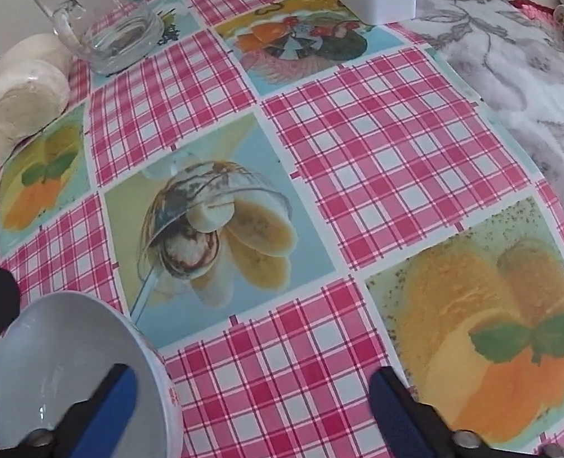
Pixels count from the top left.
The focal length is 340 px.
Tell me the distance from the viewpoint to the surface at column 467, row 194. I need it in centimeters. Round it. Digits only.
16
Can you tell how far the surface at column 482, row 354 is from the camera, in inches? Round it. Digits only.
5
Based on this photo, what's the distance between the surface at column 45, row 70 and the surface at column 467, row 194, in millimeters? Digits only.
327
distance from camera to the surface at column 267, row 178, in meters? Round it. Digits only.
0.19
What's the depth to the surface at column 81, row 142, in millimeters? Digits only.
232
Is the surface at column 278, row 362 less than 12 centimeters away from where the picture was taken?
No.
